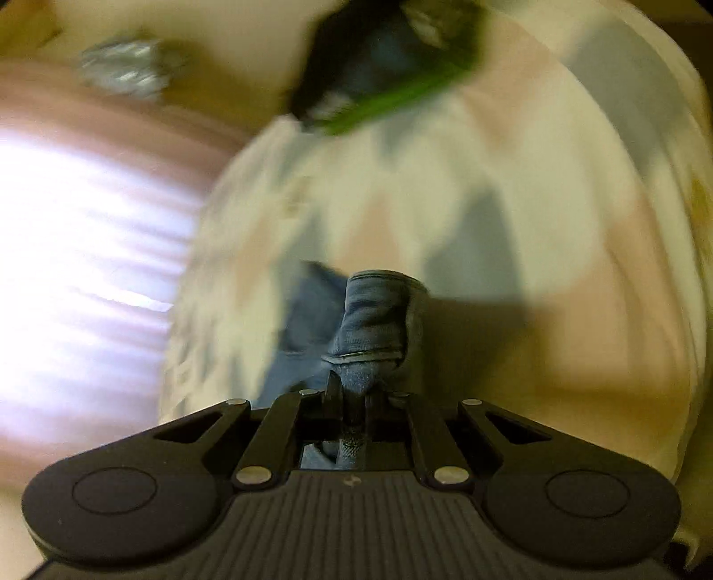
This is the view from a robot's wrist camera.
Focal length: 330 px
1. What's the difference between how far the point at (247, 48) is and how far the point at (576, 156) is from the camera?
~118.3 cm
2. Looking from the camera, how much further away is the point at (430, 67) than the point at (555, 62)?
~10.1 cm
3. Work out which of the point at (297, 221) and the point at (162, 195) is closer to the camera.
the point at (297, 221)
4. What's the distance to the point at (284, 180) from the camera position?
~58.9 cm
